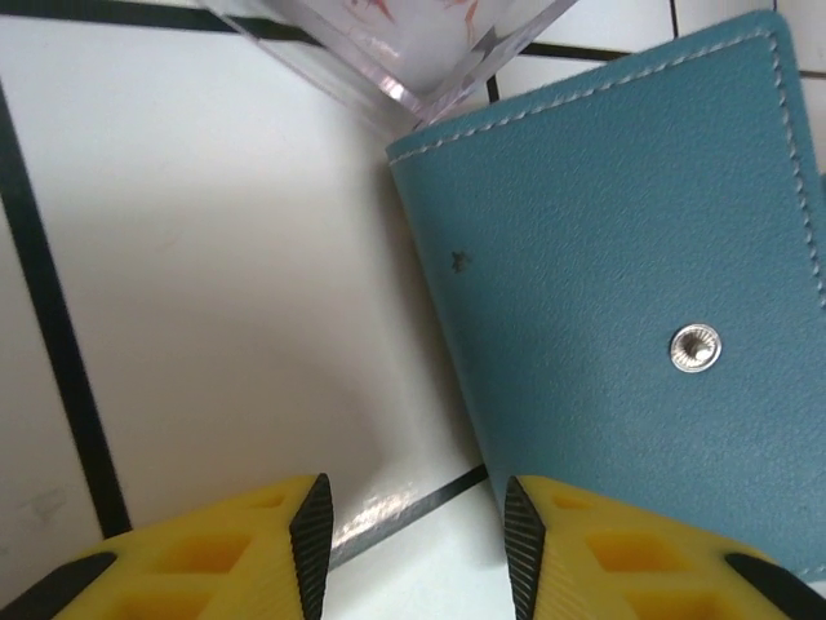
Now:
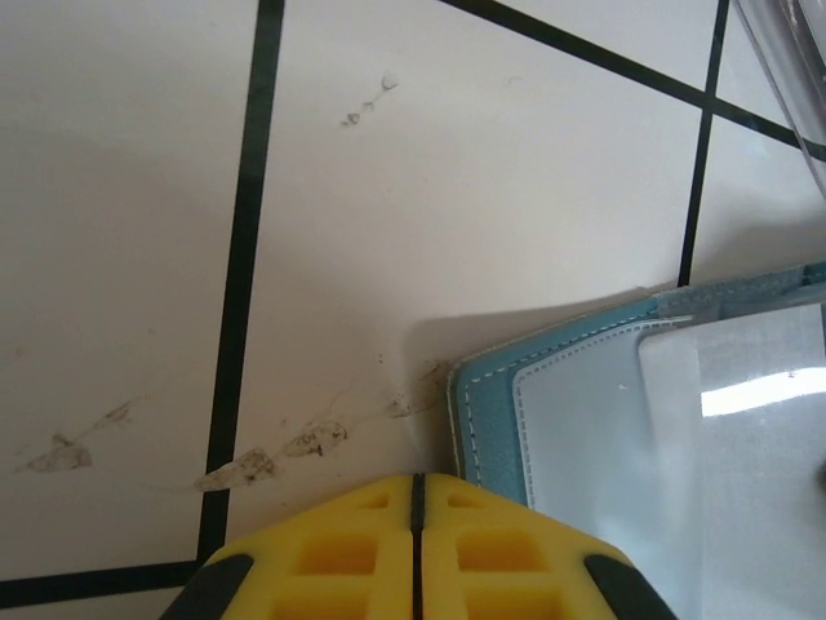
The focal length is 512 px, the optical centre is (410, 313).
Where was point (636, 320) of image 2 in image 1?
out of view
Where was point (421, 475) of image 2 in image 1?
on the gripper
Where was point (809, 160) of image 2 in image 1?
[266, 47]
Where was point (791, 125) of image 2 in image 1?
[202, 2]
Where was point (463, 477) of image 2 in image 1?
on the gripper
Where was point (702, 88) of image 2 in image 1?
out of view
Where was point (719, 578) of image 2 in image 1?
out of view
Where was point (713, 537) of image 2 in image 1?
out of view
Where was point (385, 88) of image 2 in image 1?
out of view
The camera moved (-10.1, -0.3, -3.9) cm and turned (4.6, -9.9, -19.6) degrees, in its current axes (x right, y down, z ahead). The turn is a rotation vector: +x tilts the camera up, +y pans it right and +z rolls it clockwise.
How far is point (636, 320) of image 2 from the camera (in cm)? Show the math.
In image 1: out of view, so can't triangulate
Estimated depth ≈ 10.9 cm
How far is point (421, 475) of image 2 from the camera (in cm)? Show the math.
In image 1: it moves with the camera, so can't triangulate
Estimated depth ≈ 8.8 cm
